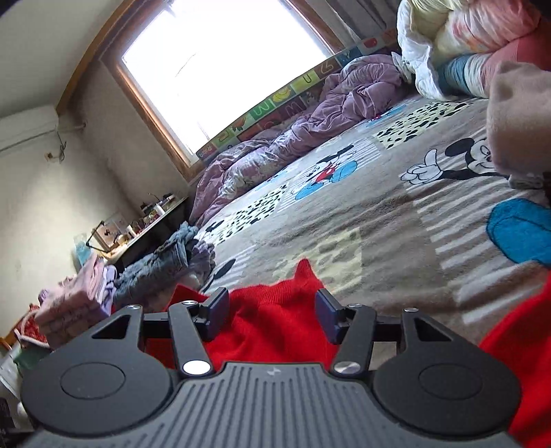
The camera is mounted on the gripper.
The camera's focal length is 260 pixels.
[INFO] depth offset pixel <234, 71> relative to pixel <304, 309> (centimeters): 130.7
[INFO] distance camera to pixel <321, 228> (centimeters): 40.0
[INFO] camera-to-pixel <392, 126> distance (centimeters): 68.6
